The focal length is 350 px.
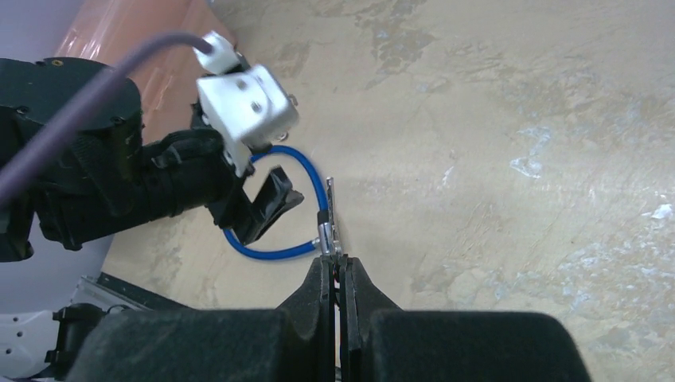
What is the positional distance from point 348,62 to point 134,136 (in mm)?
408

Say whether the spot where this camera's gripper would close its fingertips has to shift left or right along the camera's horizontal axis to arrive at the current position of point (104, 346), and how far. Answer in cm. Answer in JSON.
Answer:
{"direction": "left", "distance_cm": 2.0}

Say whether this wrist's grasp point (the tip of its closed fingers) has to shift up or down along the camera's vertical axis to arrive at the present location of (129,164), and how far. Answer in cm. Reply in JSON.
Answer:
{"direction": "up", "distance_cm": 4.5}

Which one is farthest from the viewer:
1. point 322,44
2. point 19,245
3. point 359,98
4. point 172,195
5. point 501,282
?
point 322,44

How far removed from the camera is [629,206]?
0.30m

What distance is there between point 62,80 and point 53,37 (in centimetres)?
65.8

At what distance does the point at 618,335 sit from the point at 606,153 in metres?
0.16

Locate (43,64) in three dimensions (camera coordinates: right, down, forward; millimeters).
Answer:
(-157, -69, 178)

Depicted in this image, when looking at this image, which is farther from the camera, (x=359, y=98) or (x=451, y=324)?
(x=359, y=98)

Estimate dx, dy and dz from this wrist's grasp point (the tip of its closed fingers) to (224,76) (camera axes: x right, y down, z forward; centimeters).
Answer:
(-7.6, -10.4, 7.6)

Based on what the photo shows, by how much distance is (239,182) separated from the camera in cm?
27.0

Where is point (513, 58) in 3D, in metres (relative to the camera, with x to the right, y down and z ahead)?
(0.199, -0.162, 0.404)

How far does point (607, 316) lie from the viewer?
0.925 feet

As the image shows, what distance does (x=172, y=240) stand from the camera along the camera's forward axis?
0.61 meters

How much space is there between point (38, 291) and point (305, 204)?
1.920ft

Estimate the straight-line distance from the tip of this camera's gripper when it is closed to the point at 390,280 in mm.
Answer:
253

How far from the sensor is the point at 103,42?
1.724 feet

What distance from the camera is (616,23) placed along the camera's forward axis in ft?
1.18

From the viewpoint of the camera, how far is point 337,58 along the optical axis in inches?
21.96

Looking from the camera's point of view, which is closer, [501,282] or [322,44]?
[501,282]

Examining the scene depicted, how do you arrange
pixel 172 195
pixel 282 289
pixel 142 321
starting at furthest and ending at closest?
pixel 282 289, pixel 172 195, pixel 142 321

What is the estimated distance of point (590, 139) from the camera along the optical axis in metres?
0.33

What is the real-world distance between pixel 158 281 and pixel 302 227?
30.9cm

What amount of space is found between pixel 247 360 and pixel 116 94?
0.20m

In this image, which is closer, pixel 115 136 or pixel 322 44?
pixel 115 136

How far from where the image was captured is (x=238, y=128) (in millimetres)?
218

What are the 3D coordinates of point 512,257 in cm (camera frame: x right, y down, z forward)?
(16.3, 6.0, 33.3)
